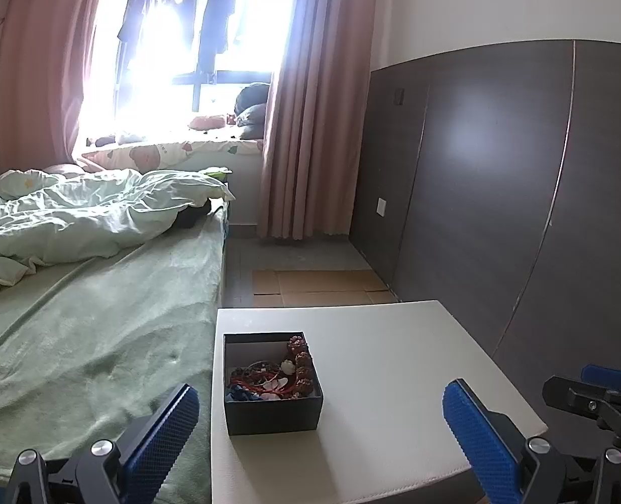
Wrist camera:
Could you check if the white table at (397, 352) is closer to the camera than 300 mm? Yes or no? No.
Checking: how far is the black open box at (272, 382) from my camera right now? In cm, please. Approx. 34.9 cm.
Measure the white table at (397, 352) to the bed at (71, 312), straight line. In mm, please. Approx. 598 mm.
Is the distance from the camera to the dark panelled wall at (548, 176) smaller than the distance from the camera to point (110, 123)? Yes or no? Yes.
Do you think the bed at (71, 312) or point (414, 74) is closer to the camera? The bed at (71, 312).
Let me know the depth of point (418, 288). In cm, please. Approx. 129.8 cm.
